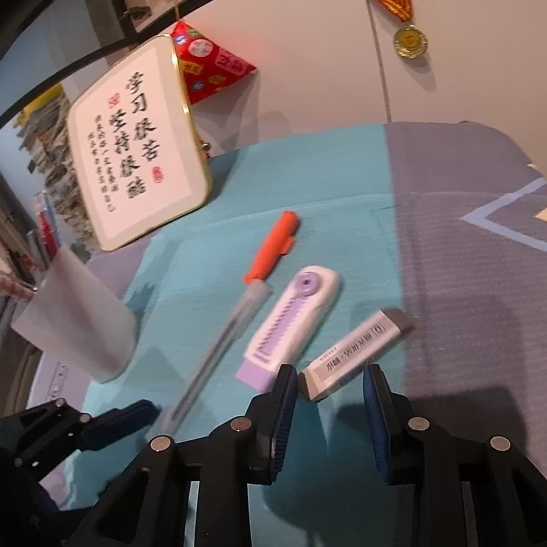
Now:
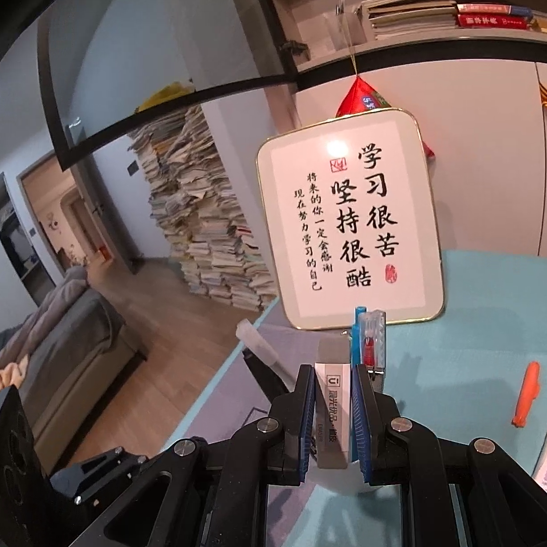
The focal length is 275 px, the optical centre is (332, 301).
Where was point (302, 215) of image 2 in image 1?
[94, 152]
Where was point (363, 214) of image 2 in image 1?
[131, 131]
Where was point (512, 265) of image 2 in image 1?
[314, 139]
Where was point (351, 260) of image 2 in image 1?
[128, 175]
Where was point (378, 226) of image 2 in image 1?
[142, 137]
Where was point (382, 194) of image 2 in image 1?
[143, 109]
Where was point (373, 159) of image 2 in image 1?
[136, 84]
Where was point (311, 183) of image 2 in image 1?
[98, 123]
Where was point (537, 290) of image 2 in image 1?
[333, 152]
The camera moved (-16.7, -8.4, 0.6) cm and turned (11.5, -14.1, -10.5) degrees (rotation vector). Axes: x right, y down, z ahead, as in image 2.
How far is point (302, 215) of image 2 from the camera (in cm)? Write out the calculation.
In image 1: (94, 152)
Lens distortion: too large to triangulate
Depth by eye ≈ 29.9 cm
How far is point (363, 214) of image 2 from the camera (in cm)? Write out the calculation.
In image 1: (131, 131)
Lens distortion: too large to triangulate
Depth by eye ≈ 28.2 cm
